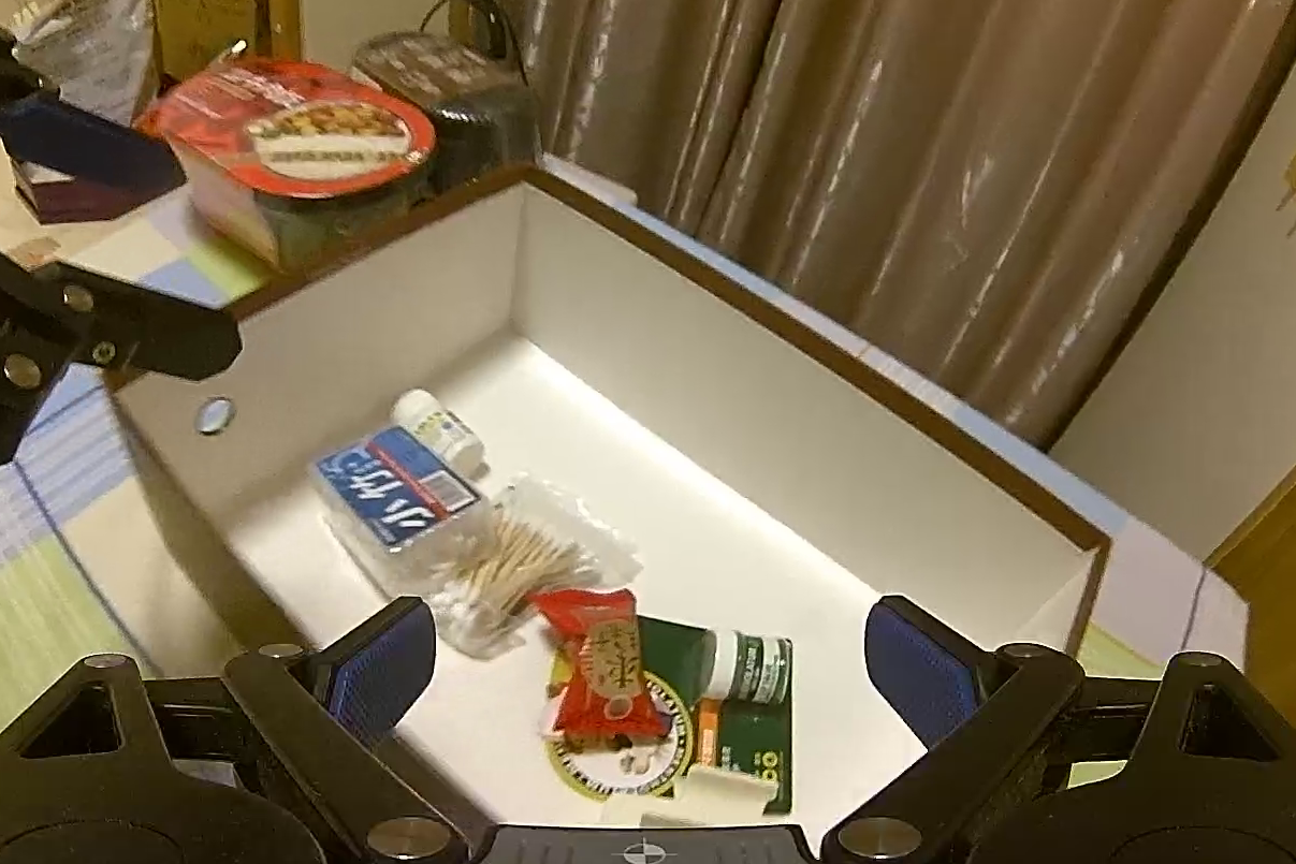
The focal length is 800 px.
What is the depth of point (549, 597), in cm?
33.5
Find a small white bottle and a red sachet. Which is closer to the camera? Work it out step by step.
Small white bottle: at (416, 410), depth: about 39.1 cm
Red sachet: at (606, 701), depth: about 31.3 cm
Compare the depths: 31.3 < 39.1
Closer to the camera: red sachet
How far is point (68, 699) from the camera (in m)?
0.067
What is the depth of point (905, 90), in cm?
125.8
